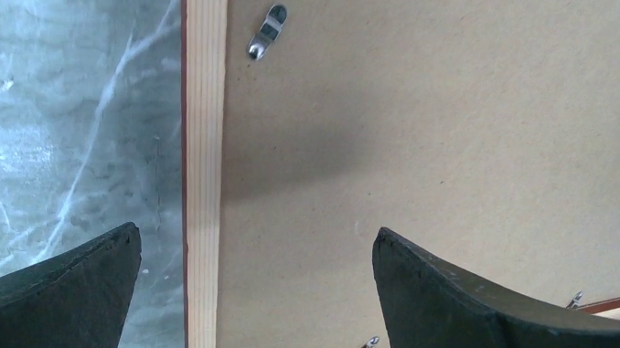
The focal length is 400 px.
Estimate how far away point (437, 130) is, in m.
0.202
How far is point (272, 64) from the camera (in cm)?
17.0
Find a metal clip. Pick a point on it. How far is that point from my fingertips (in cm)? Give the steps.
Where the fingertips would meet: pixel (256, 232), depth ≈ 14.9 cm
Metal clip: pixel (269, 32), depth ≈ 16.3 cm
Forward = object depth - fingertip depth = 16.3 - 14.9 = 1.4 cm
Right of the fingertips ≈ 0.5 cm
Down from the fingertips ≈ -8.1 cm
Straight-line distance = √(forward² + right² + down²) = √(1.4² + 0.5² + (-8.1)²) = 8.2 cm
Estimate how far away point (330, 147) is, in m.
0.187
